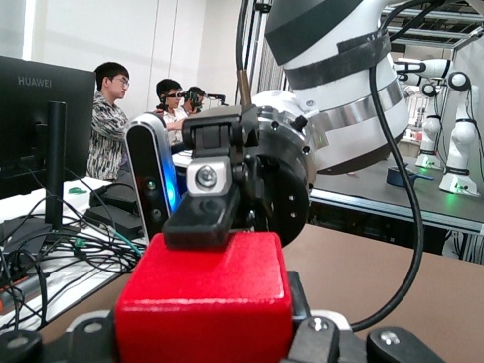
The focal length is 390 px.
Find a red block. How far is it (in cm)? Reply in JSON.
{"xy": [202, 314], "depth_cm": 10.4}
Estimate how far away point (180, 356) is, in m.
0.11
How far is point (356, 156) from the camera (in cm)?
35.5
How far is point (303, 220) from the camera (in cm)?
27.3
